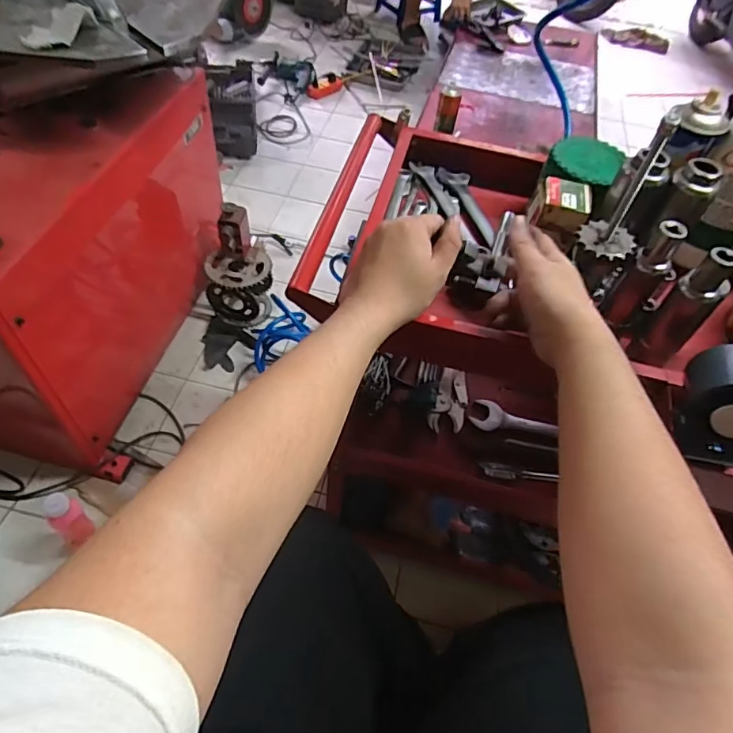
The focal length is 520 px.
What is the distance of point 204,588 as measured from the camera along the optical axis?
238mm

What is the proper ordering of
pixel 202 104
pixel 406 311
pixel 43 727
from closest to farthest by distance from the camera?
pixel 43 727
pixel 406 311
pixel 202 104

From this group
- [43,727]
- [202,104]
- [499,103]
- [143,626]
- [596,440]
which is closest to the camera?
[43,727]

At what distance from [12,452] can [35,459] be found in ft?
0.151

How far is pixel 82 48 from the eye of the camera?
85.0 cm

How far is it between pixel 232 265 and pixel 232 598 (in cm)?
124.3

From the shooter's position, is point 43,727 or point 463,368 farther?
point 463,368

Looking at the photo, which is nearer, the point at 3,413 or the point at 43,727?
the point at 43,727

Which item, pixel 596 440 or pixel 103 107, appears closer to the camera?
pixel 596 440

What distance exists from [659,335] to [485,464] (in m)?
0.333

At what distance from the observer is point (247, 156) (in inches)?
79.67

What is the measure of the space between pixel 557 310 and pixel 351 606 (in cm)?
36.3

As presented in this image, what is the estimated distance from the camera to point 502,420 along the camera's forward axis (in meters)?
0.854

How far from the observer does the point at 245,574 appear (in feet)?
0.885

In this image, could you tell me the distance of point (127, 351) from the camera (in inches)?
49.41

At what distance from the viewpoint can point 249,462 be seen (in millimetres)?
276

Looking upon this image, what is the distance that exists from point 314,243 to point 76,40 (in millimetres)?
645

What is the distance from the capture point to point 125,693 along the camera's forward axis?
188 millimetres

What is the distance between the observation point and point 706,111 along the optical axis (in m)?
0.582

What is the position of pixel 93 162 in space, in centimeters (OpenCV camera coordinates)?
(-48.9, -36.4, 93.8)

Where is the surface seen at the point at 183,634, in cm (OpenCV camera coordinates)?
(-7.8, 11.4, 21.9)

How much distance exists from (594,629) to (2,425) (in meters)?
1.100

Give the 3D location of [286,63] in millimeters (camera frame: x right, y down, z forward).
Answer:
(-371, -1398, 2451)
